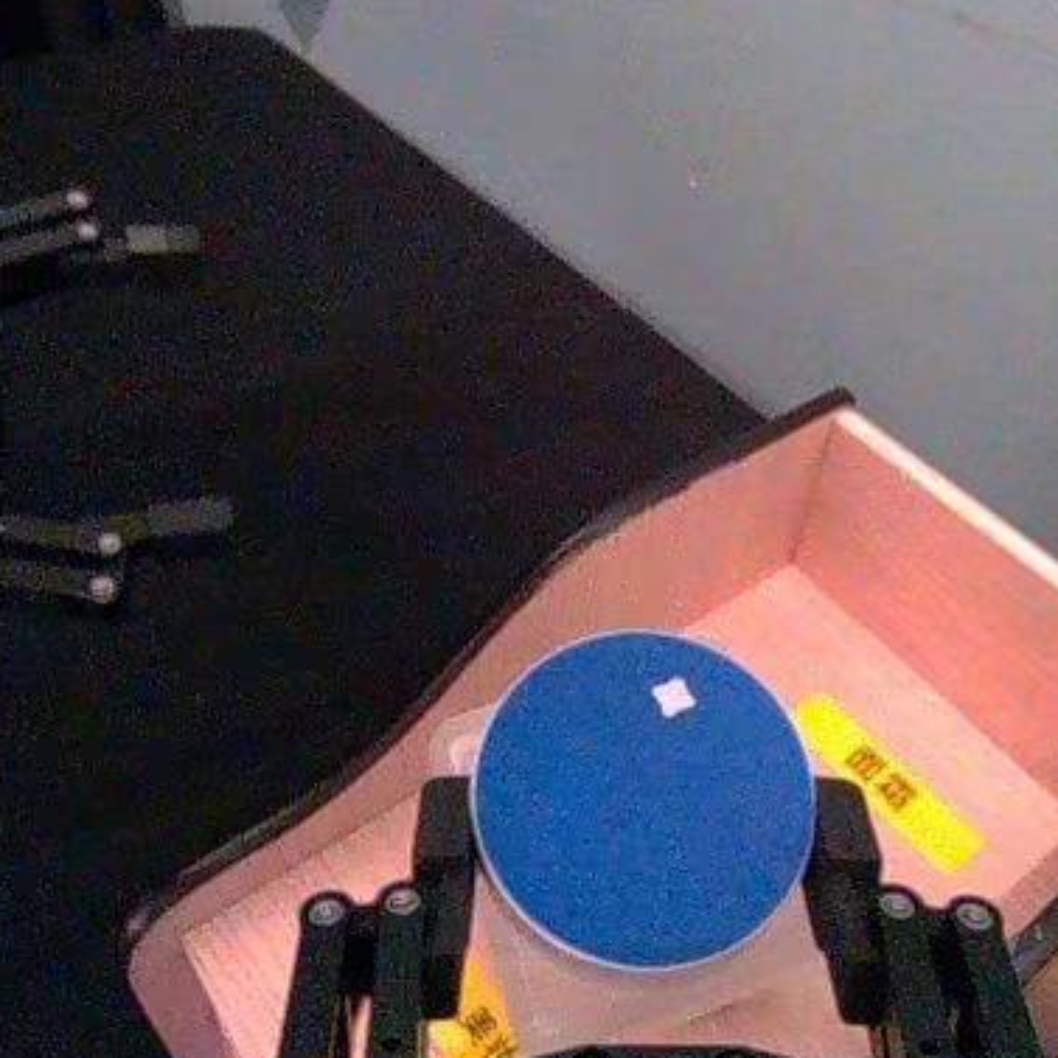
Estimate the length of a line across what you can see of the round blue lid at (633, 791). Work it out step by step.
Actual span ≈ 4.6 cm
Opposite edges: (521, 679), (766, 923)
Apparent span = √((766 - 521)² + (923 - 679)²) = 346 px
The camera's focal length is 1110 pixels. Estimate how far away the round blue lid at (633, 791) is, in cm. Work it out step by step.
Distance from the camera = focal length × actual span / apparent span = 1110 × 4.6 / 346 = 14.8 cm
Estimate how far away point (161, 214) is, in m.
0.552
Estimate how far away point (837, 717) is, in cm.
26.2
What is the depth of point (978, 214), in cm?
35.2
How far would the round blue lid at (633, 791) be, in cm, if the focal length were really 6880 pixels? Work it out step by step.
Distance from the camera = focal length × actual span / apparent span = 6880 × 4.6 / 346 = 91.5 cm
